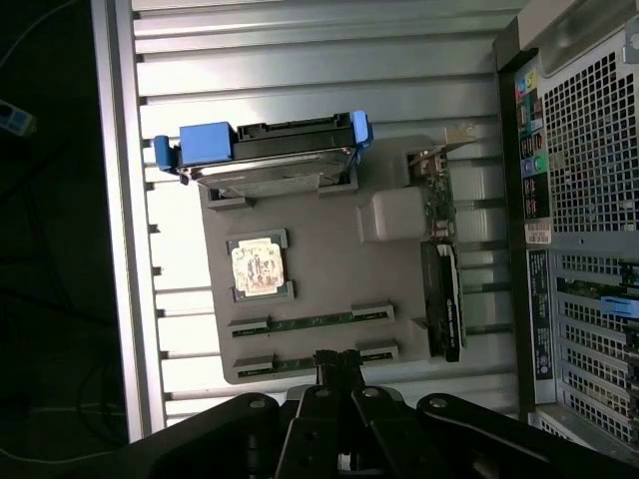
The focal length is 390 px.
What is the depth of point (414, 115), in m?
0.37
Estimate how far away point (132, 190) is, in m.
0.36
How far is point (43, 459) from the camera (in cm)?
121.2
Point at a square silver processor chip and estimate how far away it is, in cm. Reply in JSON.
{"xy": [256, 258], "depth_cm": 34.6}
